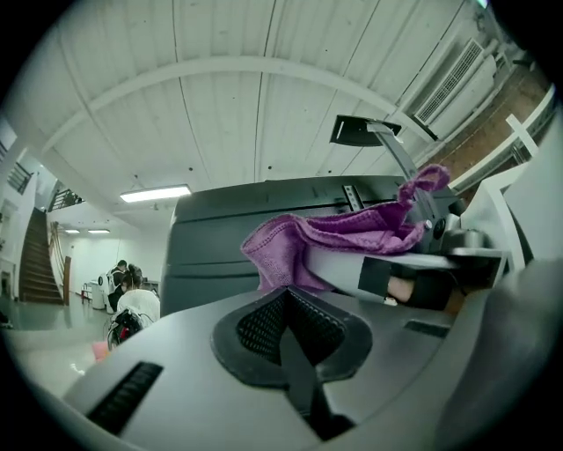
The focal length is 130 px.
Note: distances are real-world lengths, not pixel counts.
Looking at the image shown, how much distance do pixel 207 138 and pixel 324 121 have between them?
1345mm

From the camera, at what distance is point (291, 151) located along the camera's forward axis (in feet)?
5.43

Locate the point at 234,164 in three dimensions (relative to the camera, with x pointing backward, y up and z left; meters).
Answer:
(-1.724, 0.797, 0.698)

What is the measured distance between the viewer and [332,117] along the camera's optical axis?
3.997 ft

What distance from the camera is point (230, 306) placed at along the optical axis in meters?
0.07

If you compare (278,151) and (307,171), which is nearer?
(278,151)

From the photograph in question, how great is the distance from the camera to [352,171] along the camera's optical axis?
214.0 centimetres

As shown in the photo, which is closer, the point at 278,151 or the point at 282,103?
the point at 282,103

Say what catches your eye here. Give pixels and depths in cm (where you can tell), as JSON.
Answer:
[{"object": "white ribbed arched ceiling", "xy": [220, 106], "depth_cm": 95.7}, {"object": "lit rectangular strip light", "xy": [156, 193]}]

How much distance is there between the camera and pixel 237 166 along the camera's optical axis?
178.5 cm

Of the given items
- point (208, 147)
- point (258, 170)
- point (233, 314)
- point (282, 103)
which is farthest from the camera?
point (258, 170)

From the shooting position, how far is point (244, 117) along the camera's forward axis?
3.718ft

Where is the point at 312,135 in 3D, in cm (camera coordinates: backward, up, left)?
(-144.1, 104.6, -34.8)

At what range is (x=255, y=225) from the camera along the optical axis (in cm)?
30.9

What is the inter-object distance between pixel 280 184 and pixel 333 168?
202.9 centimetres

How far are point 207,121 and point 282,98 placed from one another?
0.79 meters

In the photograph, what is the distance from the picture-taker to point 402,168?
241 mm

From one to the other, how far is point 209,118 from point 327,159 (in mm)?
1637
